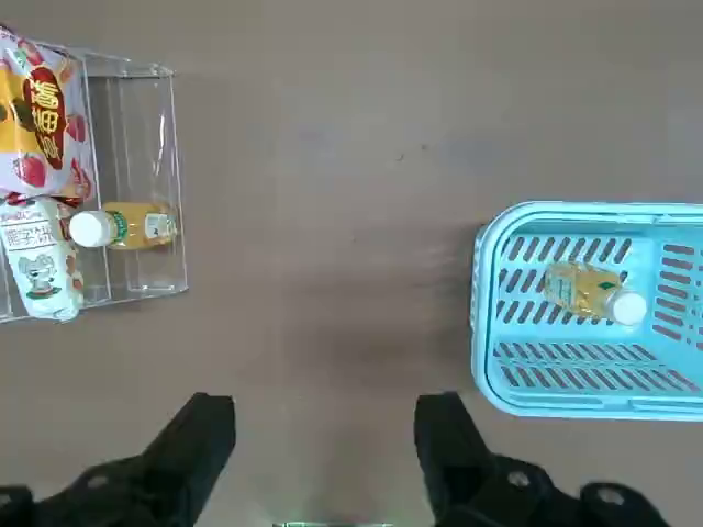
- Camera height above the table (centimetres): 62
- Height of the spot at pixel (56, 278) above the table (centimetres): 16
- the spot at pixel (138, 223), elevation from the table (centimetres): 10
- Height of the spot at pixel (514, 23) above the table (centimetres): 0
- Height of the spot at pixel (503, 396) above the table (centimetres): 18
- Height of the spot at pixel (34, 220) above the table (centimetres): 17
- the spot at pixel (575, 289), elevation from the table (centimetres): 9
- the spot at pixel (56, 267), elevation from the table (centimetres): 16
